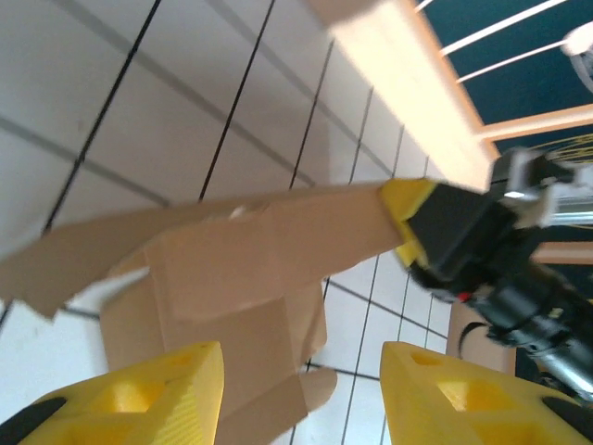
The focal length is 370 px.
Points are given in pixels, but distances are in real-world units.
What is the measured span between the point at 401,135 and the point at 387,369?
1.869ft

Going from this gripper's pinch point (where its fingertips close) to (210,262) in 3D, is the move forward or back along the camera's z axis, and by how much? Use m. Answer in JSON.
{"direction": "forward", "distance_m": 0.072}

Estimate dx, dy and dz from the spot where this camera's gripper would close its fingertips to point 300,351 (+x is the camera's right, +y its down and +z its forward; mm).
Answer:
(5, 109, 319)

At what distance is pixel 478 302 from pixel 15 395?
30.6 cm

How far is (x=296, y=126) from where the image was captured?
42.4cm

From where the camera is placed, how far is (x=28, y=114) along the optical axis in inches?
9.43

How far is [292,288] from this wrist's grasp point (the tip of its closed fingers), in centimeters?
9.8

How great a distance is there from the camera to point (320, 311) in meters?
0.434

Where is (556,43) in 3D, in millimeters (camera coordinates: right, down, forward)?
(294, -204, 408)

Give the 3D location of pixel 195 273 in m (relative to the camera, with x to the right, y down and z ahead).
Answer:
(-0.044, 0.022, 0.162)

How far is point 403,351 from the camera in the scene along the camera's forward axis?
8.2cm

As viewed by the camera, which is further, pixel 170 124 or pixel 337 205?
pixel 170 124

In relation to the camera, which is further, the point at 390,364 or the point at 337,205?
the point at 337,205

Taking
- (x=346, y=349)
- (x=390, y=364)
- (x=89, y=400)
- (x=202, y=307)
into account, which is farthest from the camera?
(x=346, y=349)

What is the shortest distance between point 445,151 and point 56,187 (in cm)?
59.5

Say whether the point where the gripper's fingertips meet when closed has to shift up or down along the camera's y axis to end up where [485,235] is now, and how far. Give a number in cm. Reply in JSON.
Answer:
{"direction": "up", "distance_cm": 2.7}

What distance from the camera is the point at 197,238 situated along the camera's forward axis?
0.531ft

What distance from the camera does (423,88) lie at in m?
0.521

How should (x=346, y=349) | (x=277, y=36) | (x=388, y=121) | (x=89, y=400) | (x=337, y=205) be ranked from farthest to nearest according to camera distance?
(x=388, y=121), (x=346, y=349), (x=277, y=36), (x=337, y=205), (x=89, y=400)

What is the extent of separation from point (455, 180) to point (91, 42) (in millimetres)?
660

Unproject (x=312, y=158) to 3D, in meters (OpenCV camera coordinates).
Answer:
(0.022, -0.080, 0.443)

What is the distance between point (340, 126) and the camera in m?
0.485

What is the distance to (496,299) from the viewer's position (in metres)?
0.242

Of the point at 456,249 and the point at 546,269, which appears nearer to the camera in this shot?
the point at 456,249

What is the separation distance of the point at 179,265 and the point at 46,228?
14.6 cm

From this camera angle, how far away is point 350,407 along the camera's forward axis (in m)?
0.481

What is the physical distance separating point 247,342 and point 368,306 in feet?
0.716
